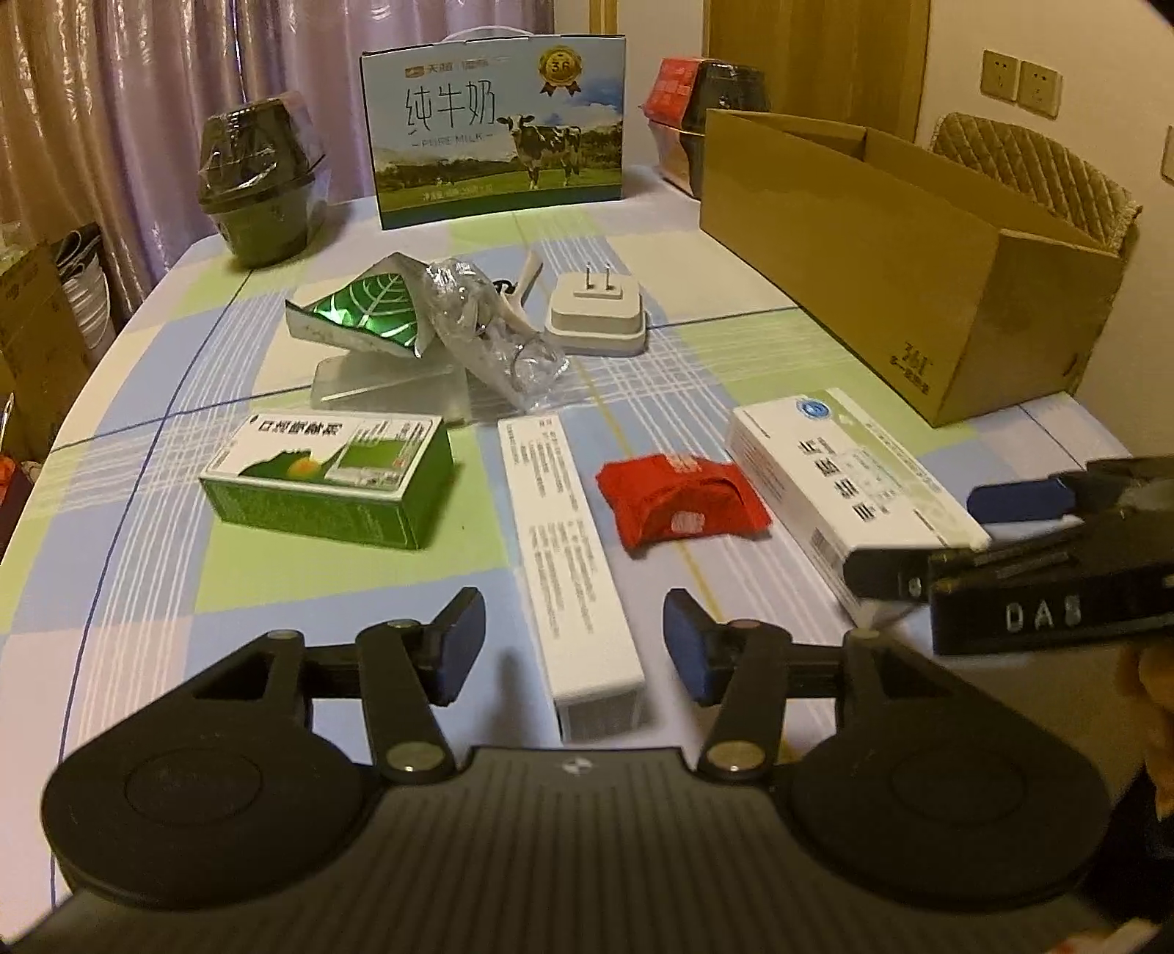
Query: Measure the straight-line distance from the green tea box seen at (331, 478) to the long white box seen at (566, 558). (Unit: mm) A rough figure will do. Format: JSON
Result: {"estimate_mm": 109}
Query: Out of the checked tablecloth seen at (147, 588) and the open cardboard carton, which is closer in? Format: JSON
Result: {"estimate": "checked tablecloth"}
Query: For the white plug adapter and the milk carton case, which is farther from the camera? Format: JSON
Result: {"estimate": "milk carton case"}
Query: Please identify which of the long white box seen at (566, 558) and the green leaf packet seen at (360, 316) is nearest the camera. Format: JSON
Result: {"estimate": "long white box"}
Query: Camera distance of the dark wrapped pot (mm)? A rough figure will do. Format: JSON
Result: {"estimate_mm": 404}
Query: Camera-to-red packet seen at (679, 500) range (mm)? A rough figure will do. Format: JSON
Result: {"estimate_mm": 216}
